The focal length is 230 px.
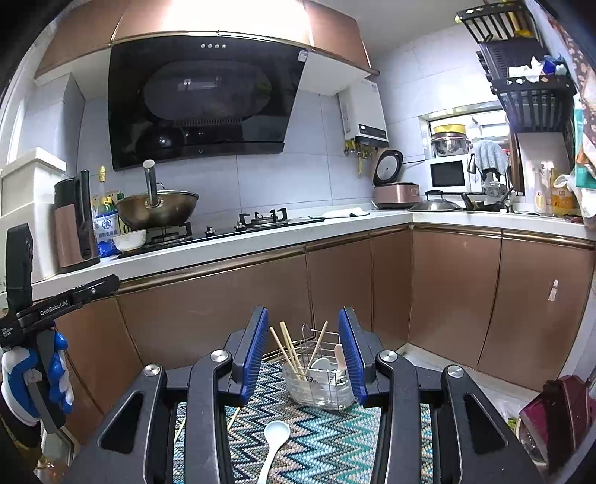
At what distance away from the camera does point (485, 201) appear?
1.011 metres

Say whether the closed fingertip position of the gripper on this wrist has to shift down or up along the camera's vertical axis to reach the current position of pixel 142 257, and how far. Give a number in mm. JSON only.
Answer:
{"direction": "up", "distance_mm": 28}

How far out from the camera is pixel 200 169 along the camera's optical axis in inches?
39.82

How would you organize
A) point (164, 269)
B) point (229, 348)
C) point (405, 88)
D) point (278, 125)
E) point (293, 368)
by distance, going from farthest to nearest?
point (405, 88) > point (278, 125) > point (164, 269) > point (293, 368) > point (229, 348)

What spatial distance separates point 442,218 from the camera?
853mm

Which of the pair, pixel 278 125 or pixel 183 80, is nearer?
pixel 183 80

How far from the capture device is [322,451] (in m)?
0.293

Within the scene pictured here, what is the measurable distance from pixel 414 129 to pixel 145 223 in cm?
172.3

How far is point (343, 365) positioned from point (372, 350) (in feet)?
1.126

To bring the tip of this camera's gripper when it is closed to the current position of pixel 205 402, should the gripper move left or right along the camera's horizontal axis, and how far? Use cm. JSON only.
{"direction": "left", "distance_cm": 3.0}

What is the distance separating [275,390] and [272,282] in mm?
308

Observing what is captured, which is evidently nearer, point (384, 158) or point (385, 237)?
point (385, 237)

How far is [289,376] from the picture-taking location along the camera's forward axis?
1.361ft

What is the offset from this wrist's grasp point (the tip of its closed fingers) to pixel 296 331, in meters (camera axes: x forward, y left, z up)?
(0.601, 0.024, -0.222)

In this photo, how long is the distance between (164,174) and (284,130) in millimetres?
649

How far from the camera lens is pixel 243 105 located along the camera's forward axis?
81.2cm

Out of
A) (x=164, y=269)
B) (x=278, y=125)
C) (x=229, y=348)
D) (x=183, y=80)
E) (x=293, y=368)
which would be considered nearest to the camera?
(x=229, y=348)

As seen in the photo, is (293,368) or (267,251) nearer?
(293,368)

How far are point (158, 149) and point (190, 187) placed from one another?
0.855 feet

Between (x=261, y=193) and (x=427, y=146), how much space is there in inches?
47.56

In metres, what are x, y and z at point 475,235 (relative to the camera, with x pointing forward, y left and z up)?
(0.733, -0.689, 0.072)

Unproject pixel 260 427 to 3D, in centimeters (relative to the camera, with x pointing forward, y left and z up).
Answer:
(35.8, 8.6, -34.8)

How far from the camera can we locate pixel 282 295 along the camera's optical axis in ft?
2.251

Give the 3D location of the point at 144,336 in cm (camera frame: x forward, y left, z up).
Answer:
(47.9, 42.4, -22.0)

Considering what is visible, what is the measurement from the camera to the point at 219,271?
0.577 meters

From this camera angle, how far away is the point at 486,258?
2.301 feet

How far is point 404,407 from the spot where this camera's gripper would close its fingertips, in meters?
0.083
